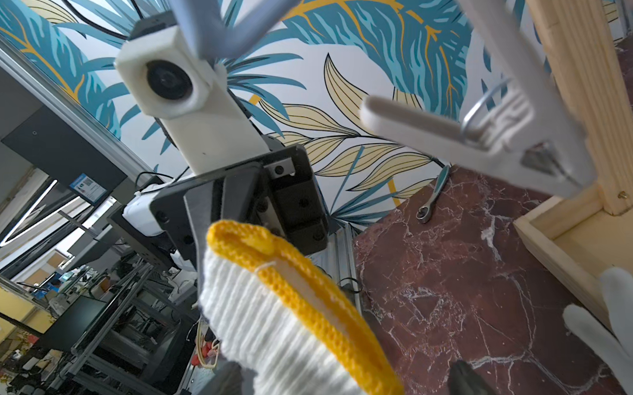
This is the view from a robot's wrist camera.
the spot at x=171, y=220 distance from viewpoint: 0.191 m.
camera depth of the spot at x=148, y=31: 0.148 m.
line length the spot at x=148, y=31 to the spot at x=171, y=220: 0.097 m.
the spot at x=456, y=316 depth (from camera): 0.384 m.
the spot at x=525, y=328 distance from viewpoint: 0.313 m.
the spot at x=271, y=208 observed depth: 0.179 m.
direct distance the spot at x=449, y=310–the spot at x=271, y=208: 0.343 m.
distance between the spot at x=77, y=17 and the spot at x=525, y=328: 0.894 m.
